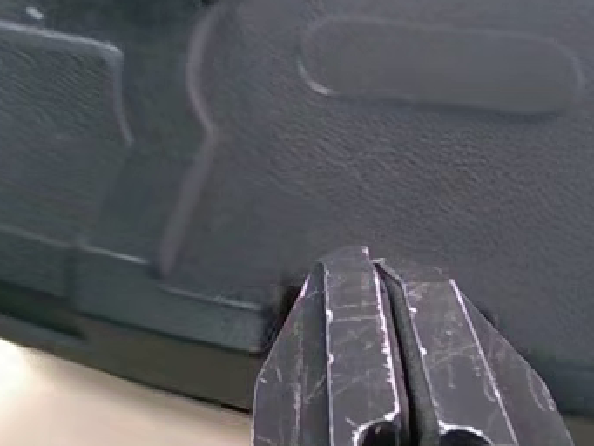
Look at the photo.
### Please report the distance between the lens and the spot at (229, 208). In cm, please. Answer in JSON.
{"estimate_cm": 12.9}

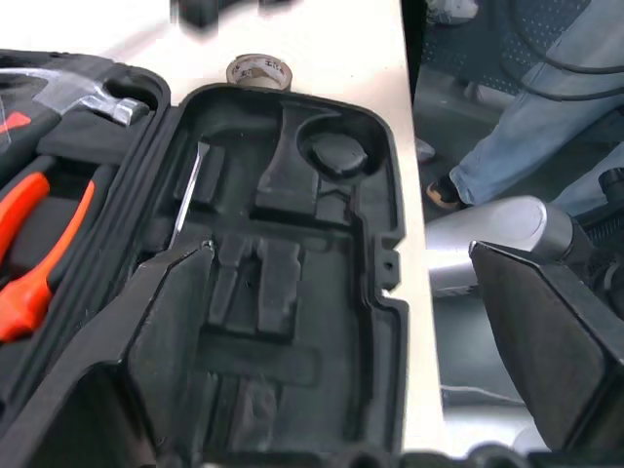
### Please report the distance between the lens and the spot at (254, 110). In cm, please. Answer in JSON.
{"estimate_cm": 26.1}

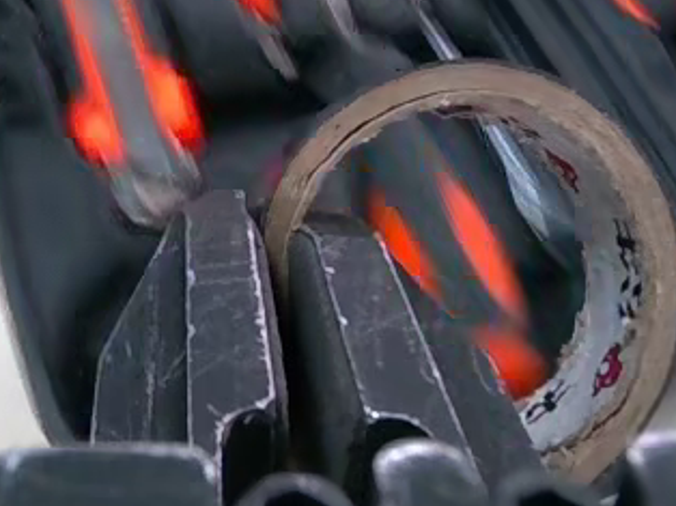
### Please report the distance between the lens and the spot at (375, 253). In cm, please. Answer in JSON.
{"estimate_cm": 8.0}

